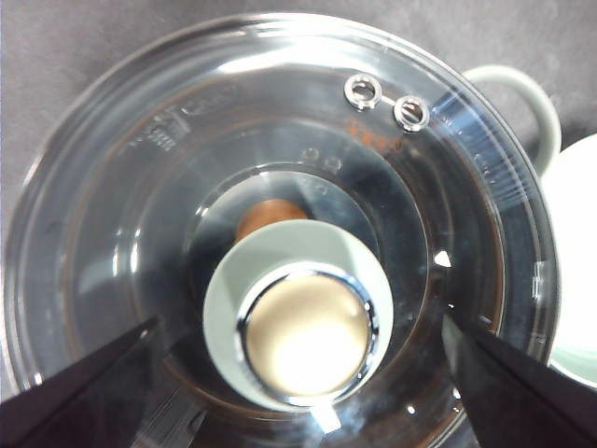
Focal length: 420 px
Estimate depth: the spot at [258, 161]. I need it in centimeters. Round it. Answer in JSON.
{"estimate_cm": 28}
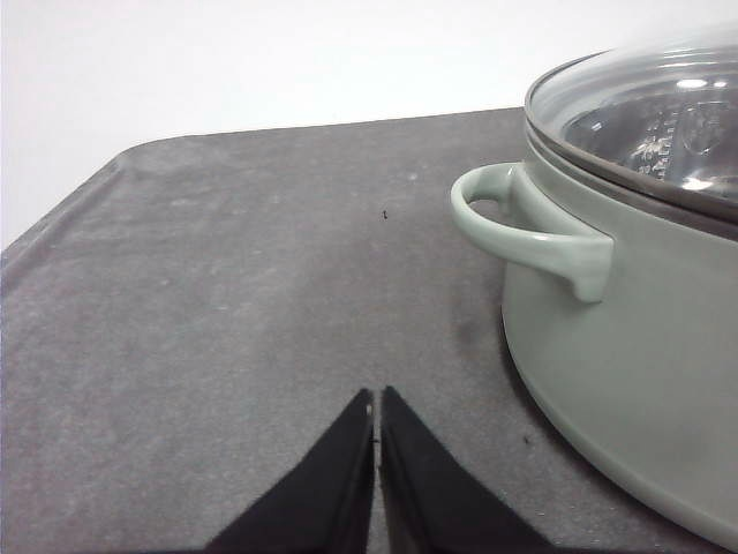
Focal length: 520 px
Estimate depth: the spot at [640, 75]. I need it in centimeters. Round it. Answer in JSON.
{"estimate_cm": 29}
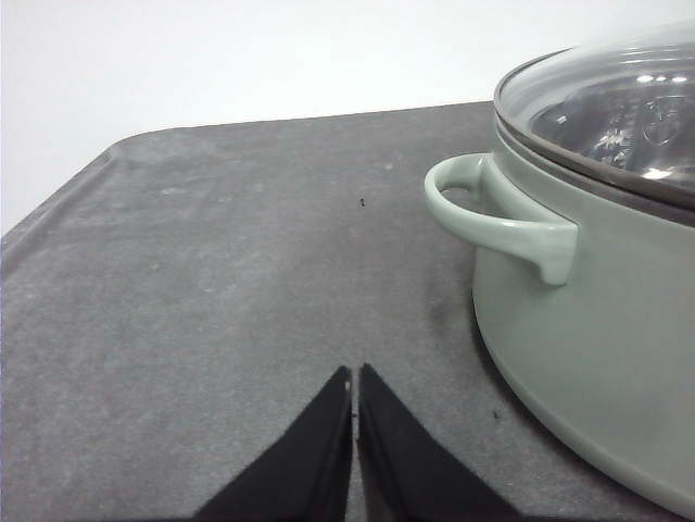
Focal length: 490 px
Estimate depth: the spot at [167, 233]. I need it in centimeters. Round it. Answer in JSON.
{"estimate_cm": 46}
